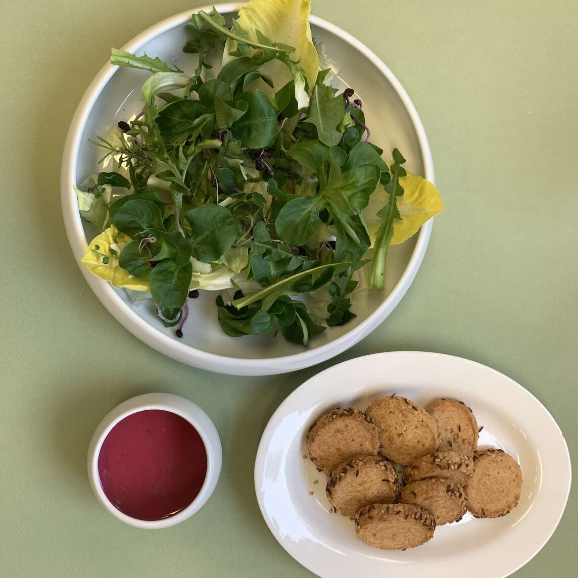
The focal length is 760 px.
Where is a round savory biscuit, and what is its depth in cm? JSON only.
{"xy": [394, 526], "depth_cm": 45.8}
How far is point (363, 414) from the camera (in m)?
0.475
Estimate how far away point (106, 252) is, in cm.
41.7
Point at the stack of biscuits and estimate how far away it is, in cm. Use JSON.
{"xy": [423, 475], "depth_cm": 46.6}
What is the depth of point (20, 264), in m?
0.477
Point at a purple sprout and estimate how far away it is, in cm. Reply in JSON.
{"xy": [356, 106], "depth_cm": 46.0}
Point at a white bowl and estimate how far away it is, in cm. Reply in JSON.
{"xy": [211, 337], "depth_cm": 47.0}
